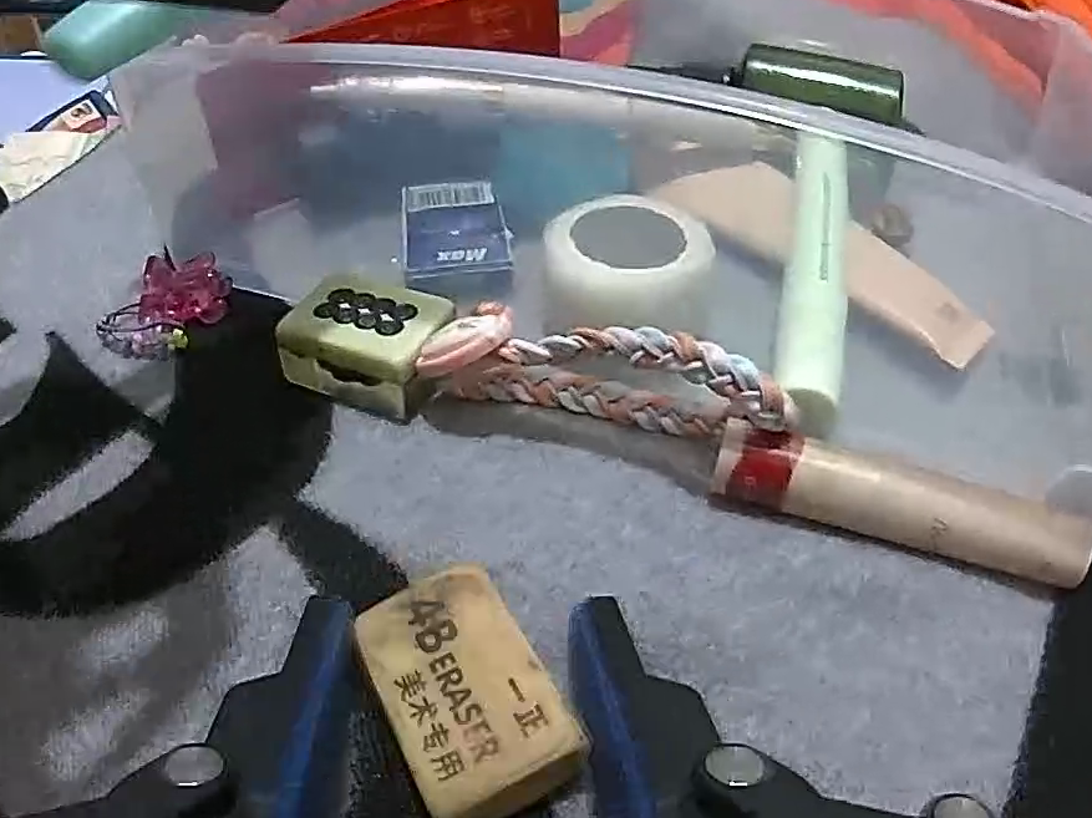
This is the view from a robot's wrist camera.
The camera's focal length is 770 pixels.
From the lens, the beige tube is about 126 mm away.
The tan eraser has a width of 24 mm.
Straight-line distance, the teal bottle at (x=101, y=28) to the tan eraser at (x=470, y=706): 123 mm.
